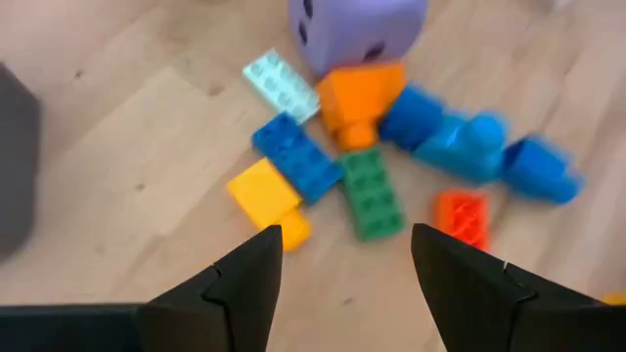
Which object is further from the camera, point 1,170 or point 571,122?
point 571,122

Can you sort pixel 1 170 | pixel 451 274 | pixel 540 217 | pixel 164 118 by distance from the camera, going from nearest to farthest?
pixel 451 274 → pixel 1 170 → pixel 164 118 → pixel 540 217

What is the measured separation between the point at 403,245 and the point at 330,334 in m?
0.083

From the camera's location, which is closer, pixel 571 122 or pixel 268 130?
pixel 268 130

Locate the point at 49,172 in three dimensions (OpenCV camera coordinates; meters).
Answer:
(-0.179, -0.005, 0.211)

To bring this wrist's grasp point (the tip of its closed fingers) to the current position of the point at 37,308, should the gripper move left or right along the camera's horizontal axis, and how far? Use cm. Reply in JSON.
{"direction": "left", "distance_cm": 4.1}

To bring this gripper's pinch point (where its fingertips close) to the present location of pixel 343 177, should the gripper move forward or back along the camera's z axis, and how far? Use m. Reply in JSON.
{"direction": "forward", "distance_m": 0.118}

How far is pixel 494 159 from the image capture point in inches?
8.83

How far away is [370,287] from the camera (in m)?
0.225

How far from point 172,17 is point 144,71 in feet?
0.187

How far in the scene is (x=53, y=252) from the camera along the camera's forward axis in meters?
0.198

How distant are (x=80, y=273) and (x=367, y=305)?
7.38 inches

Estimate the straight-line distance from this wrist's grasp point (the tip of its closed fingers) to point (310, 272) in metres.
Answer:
0.121

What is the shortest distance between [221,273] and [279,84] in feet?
0.663

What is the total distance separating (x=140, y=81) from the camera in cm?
24.1

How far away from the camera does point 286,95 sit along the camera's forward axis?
24.6cm

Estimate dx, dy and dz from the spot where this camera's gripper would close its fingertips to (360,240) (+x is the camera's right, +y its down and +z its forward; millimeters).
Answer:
(23, 26, 124)

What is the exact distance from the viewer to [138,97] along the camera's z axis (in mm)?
237

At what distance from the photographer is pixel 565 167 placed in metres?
0.246

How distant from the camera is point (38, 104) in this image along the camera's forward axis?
0.730 ft

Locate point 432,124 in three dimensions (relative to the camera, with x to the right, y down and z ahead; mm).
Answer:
(84, -39, 226)

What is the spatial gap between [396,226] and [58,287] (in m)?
0.219

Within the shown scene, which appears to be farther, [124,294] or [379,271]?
[379,271]

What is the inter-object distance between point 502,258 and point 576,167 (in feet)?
0.407

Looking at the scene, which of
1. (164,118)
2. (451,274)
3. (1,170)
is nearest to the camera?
(451,274)

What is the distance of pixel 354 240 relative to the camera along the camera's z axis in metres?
0.233

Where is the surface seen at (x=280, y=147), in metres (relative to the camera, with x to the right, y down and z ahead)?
(-0.024, -0.022, 0.220)
